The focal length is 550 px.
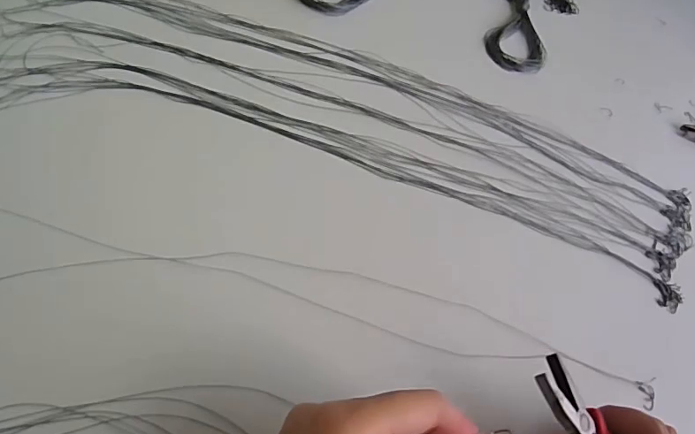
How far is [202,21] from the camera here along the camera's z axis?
12.87 inches

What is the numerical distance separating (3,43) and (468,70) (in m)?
0.311

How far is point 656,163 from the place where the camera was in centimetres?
36.5

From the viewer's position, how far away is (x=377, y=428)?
0.169m

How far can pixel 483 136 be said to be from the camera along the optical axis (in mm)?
331

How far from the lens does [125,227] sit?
247mm

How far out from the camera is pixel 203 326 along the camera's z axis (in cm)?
23.4

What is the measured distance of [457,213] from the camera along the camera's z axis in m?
0.296

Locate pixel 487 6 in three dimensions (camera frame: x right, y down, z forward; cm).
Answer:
(11.0, -16.7, 39.7)

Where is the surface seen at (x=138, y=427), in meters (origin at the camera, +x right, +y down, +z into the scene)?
(-0.090, 0.089, 0.208)

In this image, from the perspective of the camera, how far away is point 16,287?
0.721 feet

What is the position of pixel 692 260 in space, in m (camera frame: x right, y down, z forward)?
(0.245, 0.025, 0.329)

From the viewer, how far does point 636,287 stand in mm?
304
